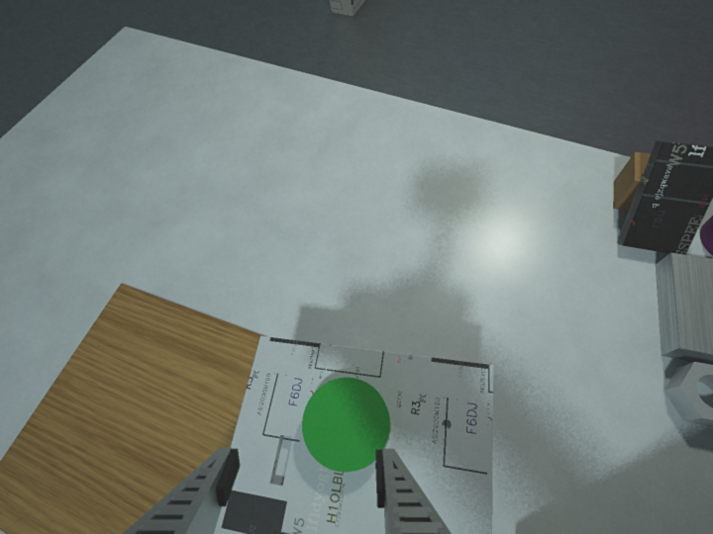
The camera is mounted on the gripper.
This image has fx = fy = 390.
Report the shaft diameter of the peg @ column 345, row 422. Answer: About 51 millimetres.
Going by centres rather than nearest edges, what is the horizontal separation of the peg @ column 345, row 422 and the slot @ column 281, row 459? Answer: About 44 millimetres.
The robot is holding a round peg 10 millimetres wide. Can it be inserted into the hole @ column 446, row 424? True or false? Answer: False.
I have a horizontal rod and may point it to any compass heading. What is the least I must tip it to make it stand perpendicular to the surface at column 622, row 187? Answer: About 0°.
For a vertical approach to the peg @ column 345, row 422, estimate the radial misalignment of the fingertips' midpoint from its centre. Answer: About 21 millimetres.
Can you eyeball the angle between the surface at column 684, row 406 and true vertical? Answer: About 0°.
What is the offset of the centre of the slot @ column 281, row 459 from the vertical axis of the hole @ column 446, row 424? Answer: About 100 millimetres.
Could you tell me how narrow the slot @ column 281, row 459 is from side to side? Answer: About 8 millimetres.
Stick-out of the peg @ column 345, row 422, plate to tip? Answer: About 12 millimetres.
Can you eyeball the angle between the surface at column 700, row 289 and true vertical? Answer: About 90°.
